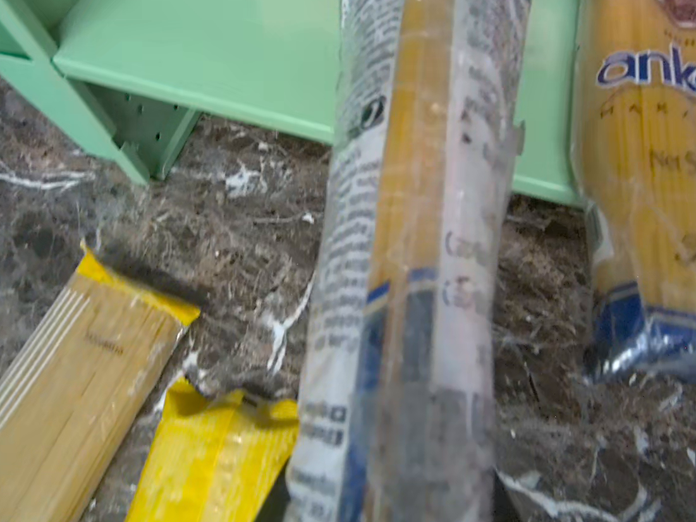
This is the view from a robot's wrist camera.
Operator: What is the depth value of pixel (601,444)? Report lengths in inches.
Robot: Roughly 10.3 inches from the viewpoint.
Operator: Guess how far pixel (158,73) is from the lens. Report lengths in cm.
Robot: That's 21.8 centimetres.
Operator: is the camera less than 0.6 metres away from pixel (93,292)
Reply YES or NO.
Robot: YES
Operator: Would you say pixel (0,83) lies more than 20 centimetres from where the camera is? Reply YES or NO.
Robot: YES
